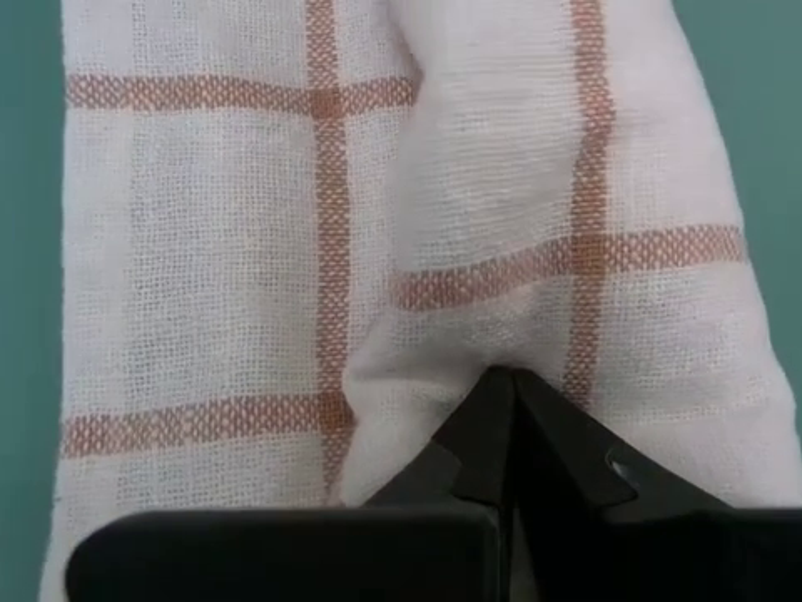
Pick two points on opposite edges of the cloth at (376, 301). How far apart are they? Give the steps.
Physical span ≈ 13.2 cm
Edge pixels: (62, 301), (762, 301)
Span in the image = 762 - 62 = 700 px
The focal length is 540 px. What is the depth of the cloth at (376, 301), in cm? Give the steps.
Distance from the camera = focal length * physical span / span in the image = 540 * 13.2 / 700 = 10.2 cm
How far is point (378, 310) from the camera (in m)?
0.110
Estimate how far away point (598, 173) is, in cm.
9.7
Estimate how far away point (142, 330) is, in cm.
10.2
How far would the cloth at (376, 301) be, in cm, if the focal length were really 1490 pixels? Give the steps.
Distance from the camera = focal length * physical span / span in the image = 1490 * 13.2 / 700 = 28.1 cm
